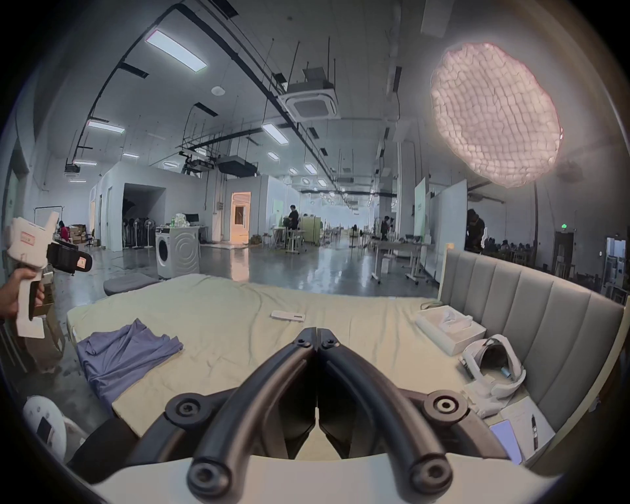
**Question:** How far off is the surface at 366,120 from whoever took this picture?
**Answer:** Estimated at 558 cm.

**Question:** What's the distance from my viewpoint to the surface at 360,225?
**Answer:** 705 cm, roughly.

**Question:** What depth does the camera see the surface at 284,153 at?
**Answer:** Depth: 727 cm.

